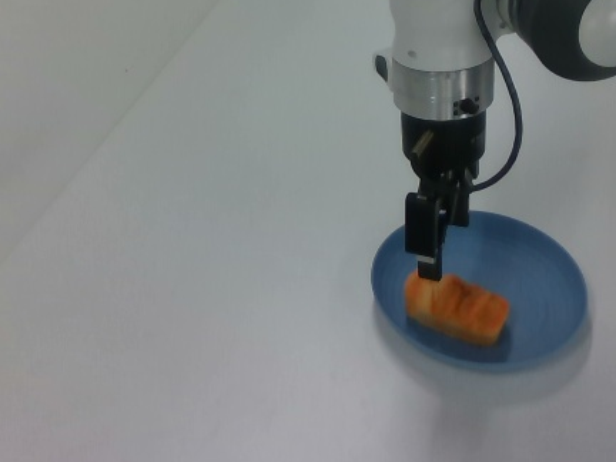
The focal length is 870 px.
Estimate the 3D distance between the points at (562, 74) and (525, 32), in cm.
4.3
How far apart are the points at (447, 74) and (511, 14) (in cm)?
6.9
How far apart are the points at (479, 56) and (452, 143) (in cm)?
8.3
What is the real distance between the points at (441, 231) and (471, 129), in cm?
10.2
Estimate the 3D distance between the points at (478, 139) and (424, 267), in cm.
13.2
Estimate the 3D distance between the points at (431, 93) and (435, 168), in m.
0.079
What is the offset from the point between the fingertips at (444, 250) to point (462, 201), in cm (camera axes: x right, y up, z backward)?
2.2, 4.6, -1.5
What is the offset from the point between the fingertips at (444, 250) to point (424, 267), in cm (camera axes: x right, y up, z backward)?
-2.9, -0.8, 5.2
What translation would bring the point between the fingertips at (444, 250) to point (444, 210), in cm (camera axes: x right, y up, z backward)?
-1.2, 4.5, 5.5
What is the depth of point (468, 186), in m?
0.836
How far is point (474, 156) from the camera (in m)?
0.767
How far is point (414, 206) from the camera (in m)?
0.760
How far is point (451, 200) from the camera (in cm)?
79.0
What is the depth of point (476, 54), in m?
0.713
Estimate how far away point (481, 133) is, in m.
0.766
